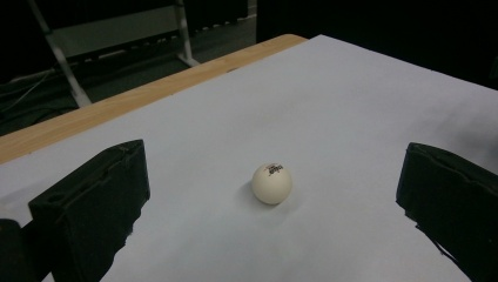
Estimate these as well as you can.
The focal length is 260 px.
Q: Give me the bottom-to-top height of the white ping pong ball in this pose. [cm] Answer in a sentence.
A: Its top is 3.9 centimetres up.
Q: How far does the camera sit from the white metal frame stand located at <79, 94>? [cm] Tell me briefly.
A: 144.6 centimetres.
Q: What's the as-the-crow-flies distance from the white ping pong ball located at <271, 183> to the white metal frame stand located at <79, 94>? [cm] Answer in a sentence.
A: I get 159.5 centimetres.
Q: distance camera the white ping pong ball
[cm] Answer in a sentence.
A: That's 23.6 centimetres.
